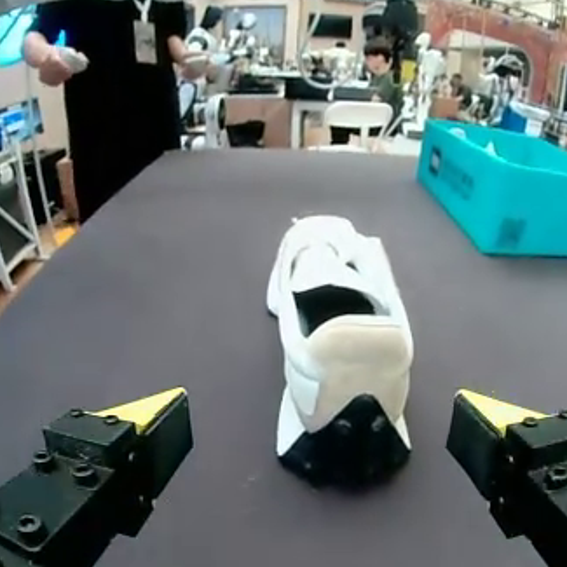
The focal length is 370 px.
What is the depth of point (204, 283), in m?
0.413
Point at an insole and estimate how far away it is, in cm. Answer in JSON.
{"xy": [321, 304], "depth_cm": 23.4}
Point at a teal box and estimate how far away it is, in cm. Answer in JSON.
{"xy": [524, 196], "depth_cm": 46.0}
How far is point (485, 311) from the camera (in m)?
0.391
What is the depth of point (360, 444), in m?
0.192
